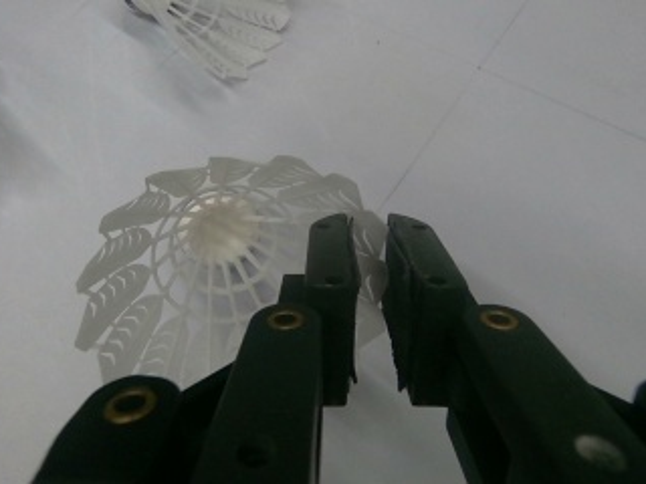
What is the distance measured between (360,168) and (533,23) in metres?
0.108

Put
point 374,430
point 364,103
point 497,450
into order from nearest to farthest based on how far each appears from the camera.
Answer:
point 497,450 < point 374,430 < point 364,103

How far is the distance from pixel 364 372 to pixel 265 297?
41 millimetres

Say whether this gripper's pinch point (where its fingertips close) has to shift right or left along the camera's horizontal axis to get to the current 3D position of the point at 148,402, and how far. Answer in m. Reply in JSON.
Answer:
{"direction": "left", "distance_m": 0.035}

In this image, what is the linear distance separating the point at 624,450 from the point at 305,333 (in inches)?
1.70

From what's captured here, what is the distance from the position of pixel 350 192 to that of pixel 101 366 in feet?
0.329

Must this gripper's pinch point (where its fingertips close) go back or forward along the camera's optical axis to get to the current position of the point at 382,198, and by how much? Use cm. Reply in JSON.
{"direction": "forward", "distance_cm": 5.0}

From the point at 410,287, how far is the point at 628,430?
0.134 feet

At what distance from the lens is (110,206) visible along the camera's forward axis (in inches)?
6.63

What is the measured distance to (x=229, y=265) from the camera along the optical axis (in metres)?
0.155

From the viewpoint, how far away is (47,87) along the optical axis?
196mm

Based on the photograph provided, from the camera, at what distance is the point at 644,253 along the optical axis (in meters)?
0.146

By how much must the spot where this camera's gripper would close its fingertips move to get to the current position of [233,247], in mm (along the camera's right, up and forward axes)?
(-43, 5, 45)

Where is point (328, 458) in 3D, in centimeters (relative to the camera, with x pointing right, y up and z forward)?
(0.2, -6.4, 12.8)

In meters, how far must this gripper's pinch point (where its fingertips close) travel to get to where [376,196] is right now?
0.056

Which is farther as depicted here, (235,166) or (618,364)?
(235,166)

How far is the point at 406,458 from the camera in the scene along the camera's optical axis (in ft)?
0.416

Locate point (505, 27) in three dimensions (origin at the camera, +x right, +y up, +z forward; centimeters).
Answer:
(8.1, 9.5, 19.2)

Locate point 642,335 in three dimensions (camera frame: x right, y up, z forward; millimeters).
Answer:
(101, -30, 136)

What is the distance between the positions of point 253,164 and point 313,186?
2.5 centimetres

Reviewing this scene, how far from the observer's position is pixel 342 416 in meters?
0.133

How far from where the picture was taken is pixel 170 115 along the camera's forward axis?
0.606 feet

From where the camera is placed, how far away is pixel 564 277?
0.145 metres

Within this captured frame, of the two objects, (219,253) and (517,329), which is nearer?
(517,329)

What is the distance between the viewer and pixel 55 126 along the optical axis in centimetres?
18.7

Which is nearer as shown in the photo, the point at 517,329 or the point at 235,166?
the point at 517,329

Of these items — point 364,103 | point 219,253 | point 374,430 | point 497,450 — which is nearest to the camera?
point 497,450
